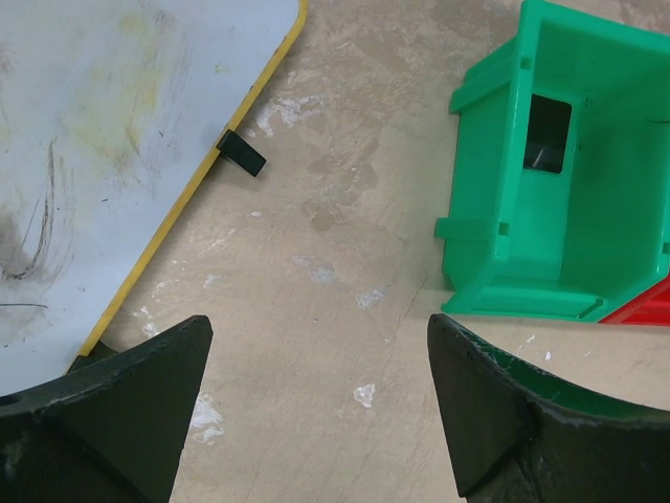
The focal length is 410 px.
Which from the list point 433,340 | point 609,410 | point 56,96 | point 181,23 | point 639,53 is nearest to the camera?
point 609,410

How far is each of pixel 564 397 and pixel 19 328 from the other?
0.778ft

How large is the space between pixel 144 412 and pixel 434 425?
256 millimetres

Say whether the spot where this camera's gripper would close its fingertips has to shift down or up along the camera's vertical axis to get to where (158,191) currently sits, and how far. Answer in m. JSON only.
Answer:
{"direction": "up", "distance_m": 0.060}

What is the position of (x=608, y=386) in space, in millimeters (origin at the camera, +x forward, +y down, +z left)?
(337, 109, -225)

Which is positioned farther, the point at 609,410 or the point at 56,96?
the point at 56,96

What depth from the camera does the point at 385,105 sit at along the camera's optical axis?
0.923 feet

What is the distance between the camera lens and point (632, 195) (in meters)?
0.26

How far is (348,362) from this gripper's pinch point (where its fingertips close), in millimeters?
148

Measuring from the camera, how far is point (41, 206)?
0.19 meters

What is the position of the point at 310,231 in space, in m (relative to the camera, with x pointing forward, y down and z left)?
(0.275, -0.016, 0.020)

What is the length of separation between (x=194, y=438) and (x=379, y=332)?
0.14 m

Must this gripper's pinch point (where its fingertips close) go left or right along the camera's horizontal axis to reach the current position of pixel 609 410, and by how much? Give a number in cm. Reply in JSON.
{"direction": "right", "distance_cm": 5.2}

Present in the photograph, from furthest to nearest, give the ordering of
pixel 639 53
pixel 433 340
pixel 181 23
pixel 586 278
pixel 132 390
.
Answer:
pixel 586 278 > pixel 639 53 > pixel 181 23 > pixel 433 340 > pixel 132 390

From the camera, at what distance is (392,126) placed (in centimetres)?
28.3

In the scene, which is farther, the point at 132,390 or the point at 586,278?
the point at 586,278

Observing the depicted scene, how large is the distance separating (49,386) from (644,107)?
1.091 feet

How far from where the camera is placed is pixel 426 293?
0.972 feet

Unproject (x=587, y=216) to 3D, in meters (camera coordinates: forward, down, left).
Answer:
(0.294, -0.028, -0.180)

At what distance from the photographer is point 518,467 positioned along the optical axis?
0.251 feet

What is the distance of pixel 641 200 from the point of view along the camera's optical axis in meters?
0.25

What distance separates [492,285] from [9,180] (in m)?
0.26

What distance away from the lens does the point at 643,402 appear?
34.5cm

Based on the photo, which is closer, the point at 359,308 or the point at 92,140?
the point at 92,140

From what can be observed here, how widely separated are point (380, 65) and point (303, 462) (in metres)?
0.28

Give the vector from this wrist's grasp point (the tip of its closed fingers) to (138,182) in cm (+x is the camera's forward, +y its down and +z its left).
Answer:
(6.5, -6.3, 9.8)

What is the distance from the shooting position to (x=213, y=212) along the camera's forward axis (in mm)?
261
